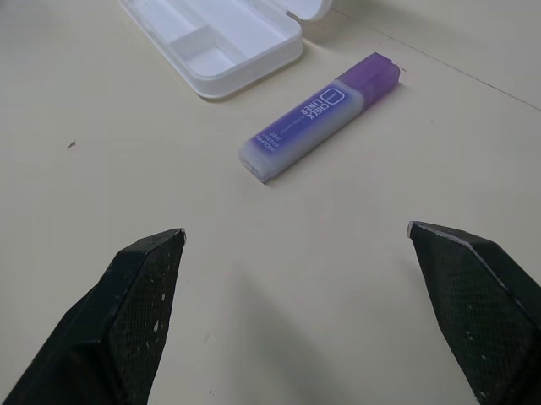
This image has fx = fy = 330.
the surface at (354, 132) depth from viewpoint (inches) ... 7.8
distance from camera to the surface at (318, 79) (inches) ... 8.9
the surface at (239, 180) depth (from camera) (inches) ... 7.4
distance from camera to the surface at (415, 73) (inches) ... 8.7
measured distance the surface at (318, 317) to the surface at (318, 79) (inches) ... 6.2
